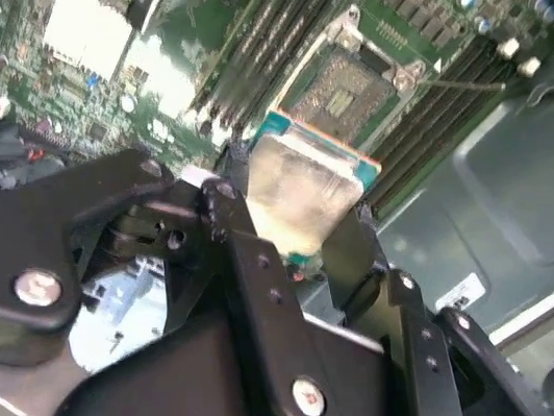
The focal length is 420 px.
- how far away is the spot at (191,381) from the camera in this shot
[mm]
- Approximately 62 mm.
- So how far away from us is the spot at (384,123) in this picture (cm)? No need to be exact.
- Approximately 29 cm.
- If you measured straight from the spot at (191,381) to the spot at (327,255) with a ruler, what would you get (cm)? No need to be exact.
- Approximately 10 cm.
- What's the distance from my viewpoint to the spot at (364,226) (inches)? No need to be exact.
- Approximately 6 in.
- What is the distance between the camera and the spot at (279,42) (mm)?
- Approximately 260 mm.
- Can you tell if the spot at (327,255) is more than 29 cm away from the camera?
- Nope.
